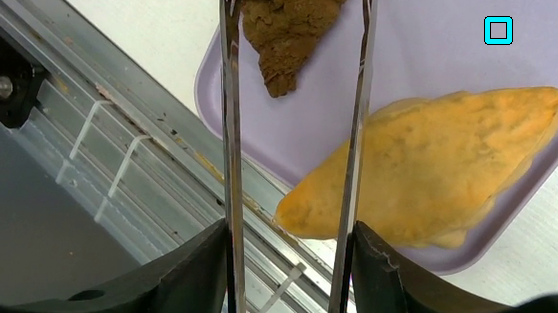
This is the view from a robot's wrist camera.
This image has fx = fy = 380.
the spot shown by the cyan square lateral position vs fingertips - Right 113 mm
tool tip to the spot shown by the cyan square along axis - 120 mm
